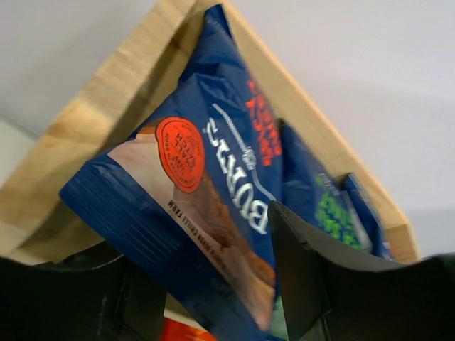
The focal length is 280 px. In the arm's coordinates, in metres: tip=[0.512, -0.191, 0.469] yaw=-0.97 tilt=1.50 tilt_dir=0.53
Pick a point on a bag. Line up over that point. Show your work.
Bag: at (179, 195)
Going straight down, the gripper lands at: (225, 209)
Error right in the picture: about -0.042 m
Error up in the picture: about -0.016 m (measured in the arm's xy plane; from this camera angle, the point appears above the landing spot)
Picture right, in the arm's axes = (cos(yaw), sin(yaw)) = (cos(-0.97), sin(-0.97)) = (0.565, -0.825)
Picture up, in the arm's axes = (-sin(yaw), cos(yaw)) = (0.825, 0.565)
Move = error right * picture right + error up * picture up = -0.042 * (0.565, -0.825) + (-0.016) * (0.825, 0.565) = (-0.037, 0.026) m
Goal = tip + move = (0.512, -0.191) + (-0.037, 0.026) = (0.475, -0.165) m
Length of the move = sqrt((-0.037)^2 + 0.026^2) = 0.045 m
Lined up to begin with (within 0.02 m)? 0.045 >= 0.02, so no
